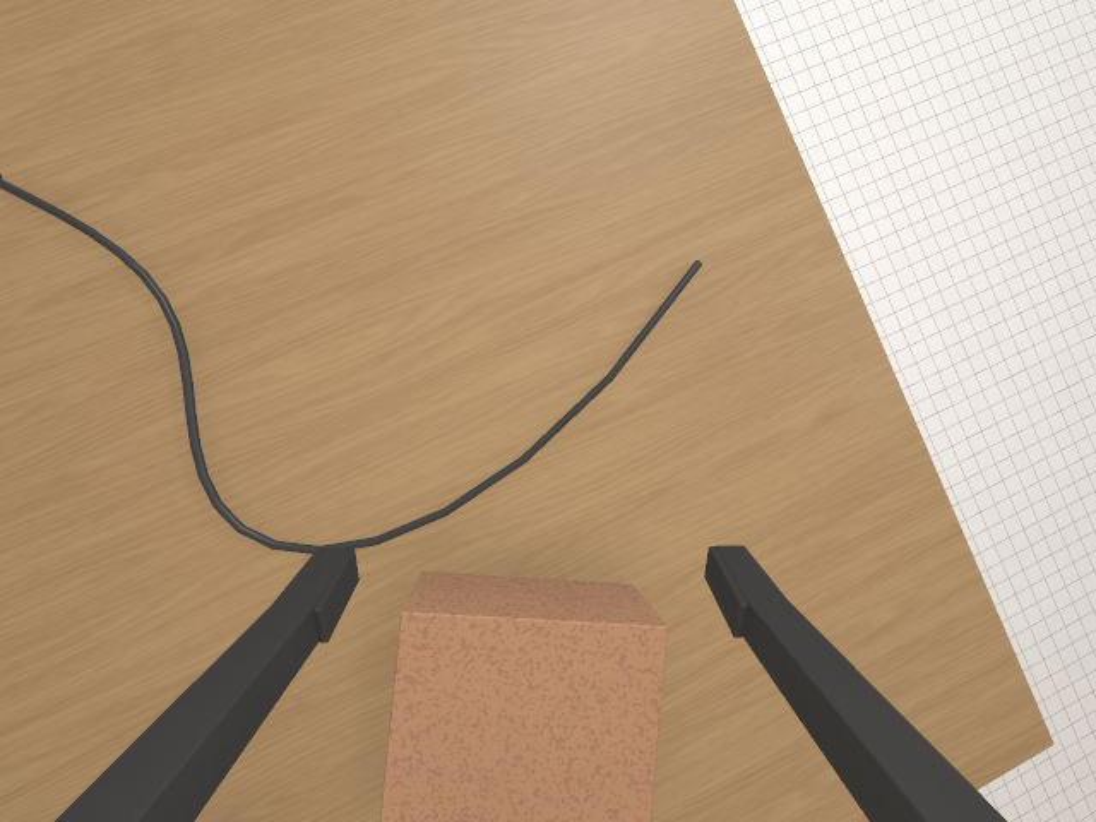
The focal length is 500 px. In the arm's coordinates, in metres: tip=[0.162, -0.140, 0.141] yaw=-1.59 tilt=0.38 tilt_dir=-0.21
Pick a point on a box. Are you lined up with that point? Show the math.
Box: at (524, 702)
Going straight down, the gripper lands at: (514, 490)
Error right in the image ≈ 0.003 m
Error up in the image ≈ -0.087 m
Image right, in the arm's axes = (cos(yaw), sin(yaw)) = (cos(-1.59), sin(-1.59)) = (-0.019, -1.000)
Image up, in the arm's axes = (-sin(yaw), cos(yaw)) = (1.000, -0.019)
Move = error right × image right + error up × image up = 0.003 × (-0.019, -1.000) + (-0.087) × (1.000, -0.019) = (-0.087, -0.001) m
New position = tip + move = (0.162, -0.140) + (-0.087, -0.001) = (0.075, -0.141) m
Length of the move = √((-0.087)² + (-0.001)²) = 0.087 m
Lined up (within 0.02 m)? 0.087 ≥ 0.02, so no
